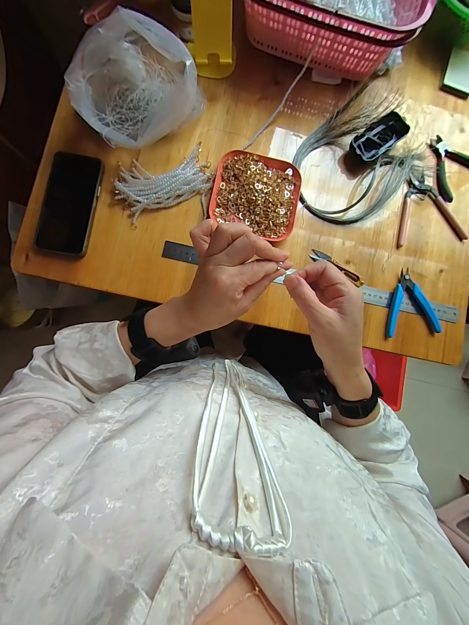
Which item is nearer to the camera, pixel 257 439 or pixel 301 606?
pixel 301 606

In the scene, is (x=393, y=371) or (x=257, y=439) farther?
(x=393, y=371)

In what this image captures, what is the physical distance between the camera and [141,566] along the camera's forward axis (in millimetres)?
131

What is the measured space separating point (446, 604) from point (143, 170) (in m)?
0.580

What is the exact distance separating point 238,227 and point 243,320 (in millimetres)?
201

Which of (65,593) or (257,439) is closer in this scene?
(65,593)

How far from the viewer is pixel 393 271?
1.446 ft

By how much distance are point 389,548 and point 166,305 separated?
28.8 cm

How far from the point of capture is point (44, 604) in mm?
115

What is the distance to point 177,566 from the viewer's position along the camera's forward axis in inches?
4.89

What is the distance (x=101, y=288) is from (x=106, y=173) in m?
0.195

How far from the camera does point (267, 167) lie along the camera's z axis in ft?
1.422

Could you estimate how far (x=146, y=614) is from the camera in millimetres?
109

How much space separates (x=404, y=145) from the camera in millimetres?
464

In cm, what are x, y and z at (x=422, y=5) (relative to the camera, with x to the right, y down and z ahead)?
(28.7, -46.9, 38.1)

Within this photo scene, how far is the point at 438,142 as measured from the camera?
0.470 metres

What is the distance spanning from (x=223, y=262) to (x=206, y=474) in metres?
0.177

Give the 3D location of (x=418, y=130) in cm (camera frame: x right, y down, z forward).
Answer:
(34.8, -34.4, 47.3)

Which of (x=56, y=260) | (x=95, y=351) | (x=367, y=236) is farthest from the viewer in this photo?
(x=367, y=236)

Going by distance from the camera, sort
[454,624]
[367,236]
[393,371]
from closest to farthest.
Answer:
[454,624] → [367,236] → [393,371]

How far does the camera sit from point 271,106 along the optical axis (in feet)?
1.485

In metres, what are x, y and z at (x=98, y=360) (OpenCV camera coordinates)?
(-0.160, 0.056, 0.292)

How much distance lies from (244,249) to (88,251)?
0.977ft
